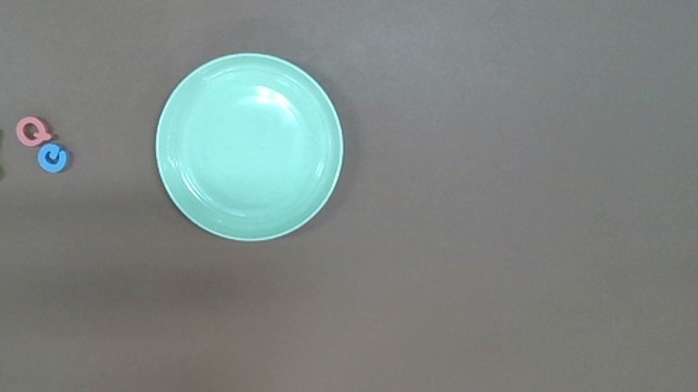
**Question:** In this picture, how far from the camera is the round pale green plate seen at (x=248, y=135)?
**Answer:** ~59.6 cm.

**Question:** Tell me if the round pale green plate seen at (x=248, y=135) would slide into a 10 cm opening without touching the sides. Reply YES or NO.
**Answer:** NO.

